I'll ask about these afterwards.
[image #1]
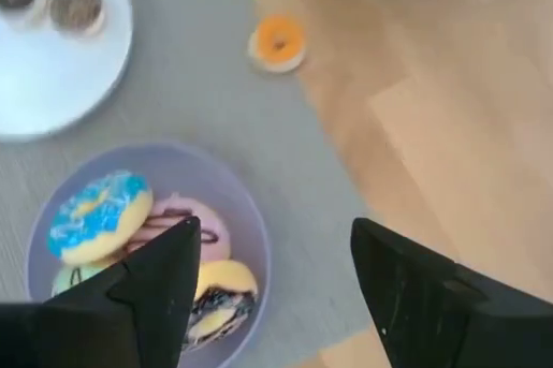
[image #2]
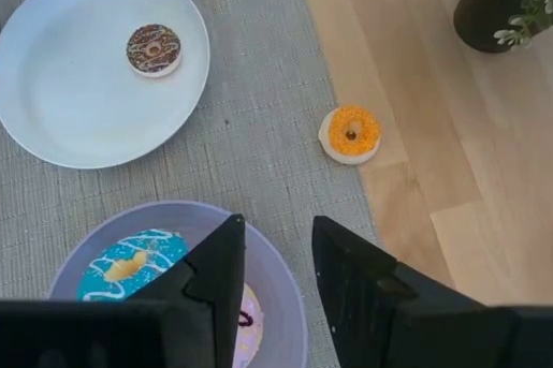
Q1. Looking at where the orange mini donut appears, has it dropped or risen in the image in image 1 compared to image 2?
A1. risen

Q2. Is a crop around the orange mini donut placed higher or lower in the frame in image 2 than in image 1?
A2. lower

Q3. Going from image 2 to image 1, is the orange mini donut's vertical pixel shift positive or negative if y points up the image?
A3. positive

